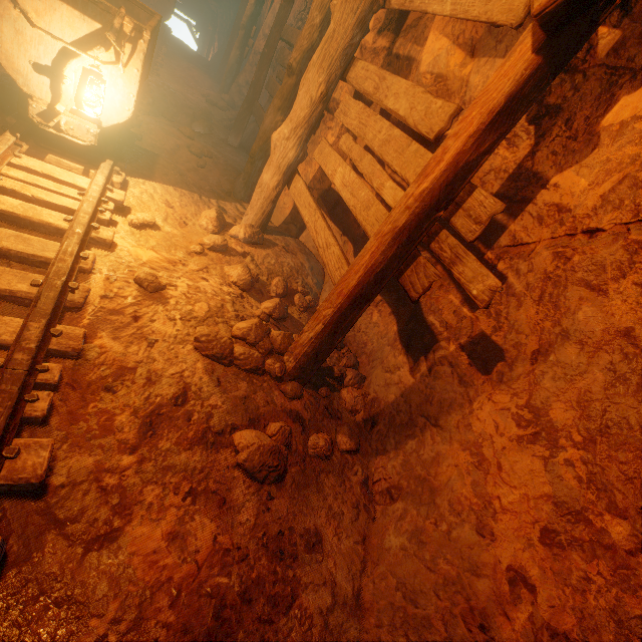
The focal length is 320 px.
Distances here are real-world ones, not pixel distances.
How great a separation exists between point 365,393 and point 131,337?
2017 millimetres

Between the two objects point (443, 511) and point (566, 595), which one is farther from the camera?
point (443, 511)

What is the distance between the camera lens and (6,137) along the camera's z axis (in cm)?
288

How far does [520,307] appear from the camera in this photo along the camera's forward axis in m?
2.06

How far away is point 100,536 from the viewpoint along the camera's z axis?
5.14 ft

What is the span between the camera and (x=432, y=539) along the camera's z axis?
1.77m

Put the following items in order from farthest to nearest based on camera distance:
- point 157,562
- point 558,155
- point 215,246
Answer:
point 215,246 → point 558,155 → point 157,562

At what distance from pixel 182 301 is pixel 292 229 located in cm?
270

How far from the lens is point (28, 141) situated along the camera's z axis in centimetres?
315

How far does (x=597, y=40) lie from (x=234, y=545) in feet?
11.8

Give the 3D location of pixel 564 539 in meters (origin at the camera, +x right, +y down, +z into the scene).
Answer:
(1.08, 0.97, 1.42)

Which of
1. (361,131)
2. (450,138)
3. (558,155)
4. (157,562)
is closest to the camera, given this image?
(157,562)

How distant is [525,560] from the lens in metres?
1.46

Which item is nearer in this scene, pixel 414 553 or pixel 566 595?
pixel 566 595

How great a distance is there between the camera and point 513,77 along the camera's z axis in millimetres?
1537

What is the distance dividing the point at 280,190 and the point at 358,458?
10.9 feet

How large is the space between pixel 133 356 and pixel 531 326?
8.52 feet

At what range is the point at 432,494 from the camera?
1.98 meters

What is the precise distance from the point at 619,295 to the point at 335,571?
2.14 m

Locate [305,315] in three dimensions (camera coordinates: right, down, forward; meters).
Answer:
(-0.19, -0.07, 3.93)

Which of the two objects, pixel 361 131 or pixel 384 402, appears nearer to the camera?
pixel 384 402

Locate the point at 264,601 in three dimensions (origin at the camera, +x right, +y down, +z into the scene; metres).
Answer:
(-0.30, 1.50, 1.71)

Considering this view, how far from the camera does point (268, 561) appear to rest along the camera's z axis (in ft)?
6.09
